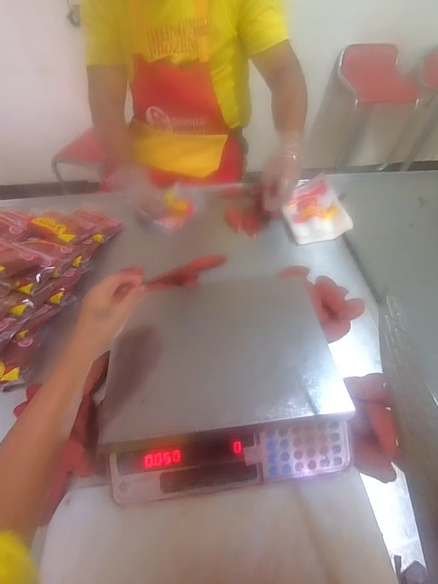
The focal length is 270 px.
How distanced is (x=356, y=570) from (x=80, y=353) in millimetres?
456

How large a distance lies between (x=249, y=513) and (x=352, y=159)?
7.331 feet

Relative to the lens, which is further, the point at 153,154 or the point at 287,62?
the point at 153,154

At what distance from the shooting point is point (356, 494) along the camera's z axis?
15.77 inches

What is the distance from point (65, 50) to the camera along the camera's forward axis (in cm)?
146.2

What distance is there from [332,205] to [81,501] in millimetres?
829

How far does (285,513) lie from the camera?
1.266ft

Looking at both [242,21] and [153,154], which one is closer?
[242,21]

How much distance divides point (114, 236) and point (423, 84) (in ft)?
6.69

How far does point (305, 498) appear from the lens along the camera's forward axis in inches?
15.56

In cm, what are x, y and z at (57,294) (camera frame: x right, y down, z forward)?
(-35.6, 0.5, 59.6)

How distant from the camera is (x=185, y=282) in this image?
0.62 metres

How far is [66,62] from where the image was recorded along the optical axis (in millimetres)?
1499

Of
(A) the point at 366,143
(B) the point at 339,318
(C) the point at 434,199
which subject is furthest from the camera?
(A) the point at 366,143

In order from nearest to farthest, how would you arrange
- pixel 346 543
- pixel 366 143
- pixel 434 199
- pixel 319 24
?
pixel 346 543, pixel 434 199, pixel 319 24, pixel 366 143

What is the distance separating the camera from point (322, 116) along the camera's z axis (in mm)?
1788

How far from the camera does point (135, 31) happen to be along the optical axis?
0.73 metres

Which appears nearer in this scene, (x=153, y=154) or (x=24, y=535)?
(x=24, y=535)

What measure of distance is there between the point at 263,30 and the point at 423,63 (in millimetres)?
1496

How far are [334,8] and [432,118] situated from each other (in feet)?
2.83

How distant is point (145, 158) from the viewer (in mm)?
885

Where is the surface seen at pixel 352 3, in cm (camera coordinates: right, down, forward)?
(73.1, -158.1, 148.9)

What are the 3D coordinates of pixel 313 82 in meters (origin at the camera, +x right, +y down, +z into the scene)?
(0.604, -1.342, 1.734)
